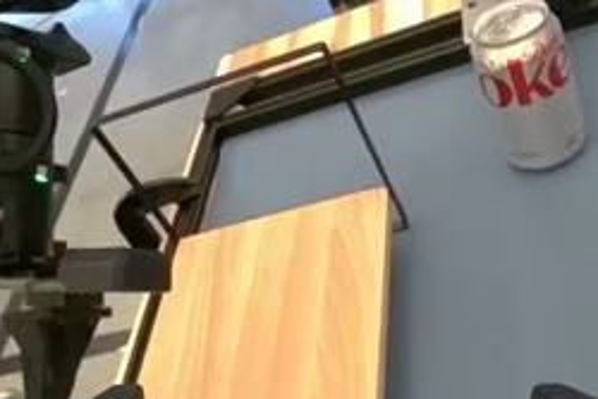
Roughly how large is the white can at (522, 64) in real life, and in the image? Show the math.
True span ~ 12.8 cm
Edges: (509, 1), (544, 167)
Apparent span = sqrt((544 - 509)**2 + (167 - 1)**2) = 170 px
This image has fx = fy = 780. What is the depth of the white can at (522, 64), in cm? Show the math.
Distance from the camera = focal length * true span / apparent span = 780 * 12.8 / 170 = 58.7 cm
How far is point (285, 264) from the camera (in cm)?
61.1
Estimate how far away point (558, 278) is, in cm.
53.1
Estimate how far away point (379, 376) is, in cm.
49.4
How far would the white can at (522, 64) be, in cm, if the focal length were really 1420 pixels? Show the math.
Distance from the camera = focal length * true span / apparent span = 1420 * 12.8 / 170 = 106.9 cm
